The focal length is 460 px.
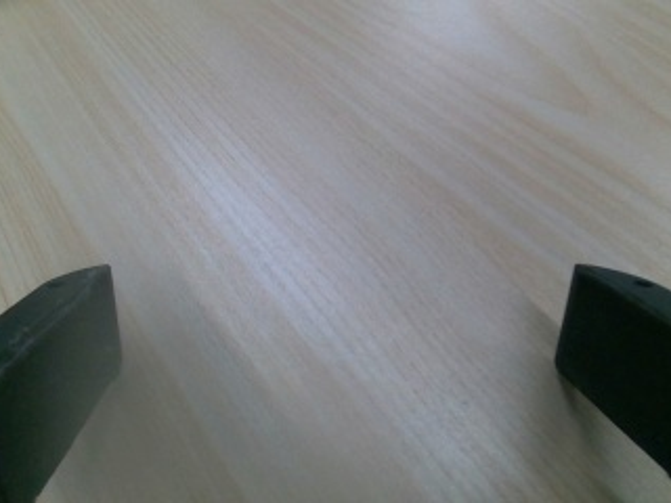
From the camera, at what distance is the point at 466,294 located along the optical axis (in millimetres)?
109

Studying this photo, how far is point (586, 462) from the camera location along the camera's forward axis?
0.09 meters

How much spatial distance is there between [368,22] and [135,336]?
0.12m

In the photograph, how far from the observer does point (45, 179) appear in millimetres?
119

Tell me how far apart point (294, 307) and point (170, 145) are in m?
0.06

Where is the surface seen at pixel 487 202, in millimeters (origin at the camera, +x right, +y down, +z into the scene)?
(39, -13, 121)

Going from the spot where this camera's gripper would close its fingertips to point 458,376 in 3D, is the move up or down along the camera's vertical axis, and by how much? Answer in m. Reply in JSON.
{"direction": "down", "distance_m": 0.020}

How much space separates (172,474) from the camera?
0.09 meters

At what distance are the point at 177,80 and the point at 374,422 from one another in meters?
0.11

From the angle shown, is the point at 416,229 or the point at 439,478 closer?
the point at 439,478

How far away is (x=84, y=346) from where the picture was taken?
6.9 cm

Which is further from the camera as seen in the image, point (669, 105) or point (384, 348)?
point (669, 105)

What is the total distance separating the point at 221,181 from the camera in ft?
0.40

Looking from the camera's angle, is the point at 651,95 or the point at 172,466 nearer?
the point at 172,466

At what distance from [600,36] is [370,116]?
0.268ft

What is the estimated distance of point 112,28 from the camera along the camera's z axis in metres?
0.15

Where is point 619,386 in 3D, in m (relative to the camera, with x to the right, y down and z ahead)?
(0.044, 0.021, 0.076)

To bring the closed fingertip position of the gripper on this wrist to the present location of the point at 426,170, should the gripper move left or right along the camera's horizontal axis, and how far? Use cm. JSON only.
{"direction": "right", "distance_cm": 2.6}

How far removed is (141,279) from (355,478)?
0.07 m

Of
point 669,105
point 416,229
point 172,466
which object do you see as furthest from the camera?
point 669,105

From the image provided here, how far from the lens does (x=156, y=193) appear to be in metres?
0.12

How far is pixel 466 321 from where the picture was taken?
0.10 m

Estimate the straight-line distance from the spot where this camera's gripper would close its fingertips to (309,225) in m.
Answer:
0.01

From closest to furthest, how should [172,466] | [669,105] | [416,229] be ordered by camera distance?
[172,466]
[416,229]
[669,105]

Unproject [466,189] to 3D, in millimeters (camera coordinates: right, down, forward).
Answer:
(34, -16, 122)

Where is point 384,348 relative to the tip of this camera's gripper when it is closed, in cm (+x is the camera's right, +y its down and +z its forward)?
(1.2, 1.5, -1.1)

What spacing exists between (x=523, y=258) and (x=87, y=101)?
131 mm
